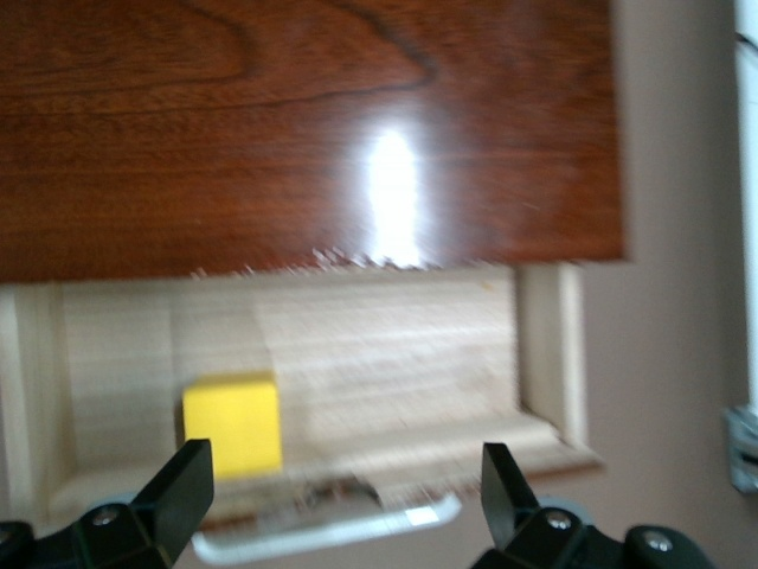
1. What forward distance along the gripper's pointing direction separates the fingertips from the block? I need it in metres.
0.100
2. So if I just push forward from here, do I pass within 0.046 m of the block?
no
